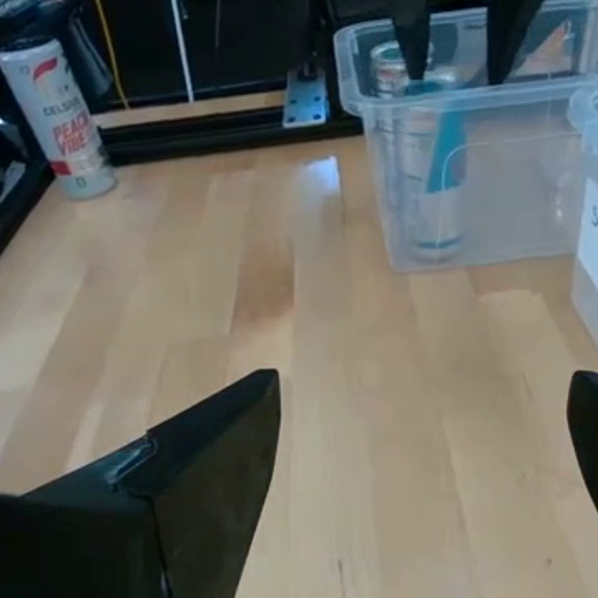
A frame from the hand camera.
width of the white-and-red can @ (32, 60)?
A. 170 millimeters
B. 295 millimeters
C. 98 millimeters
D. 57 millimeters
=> D.
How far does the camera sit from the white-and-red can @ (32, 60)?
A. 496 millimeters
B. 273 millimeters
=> A.
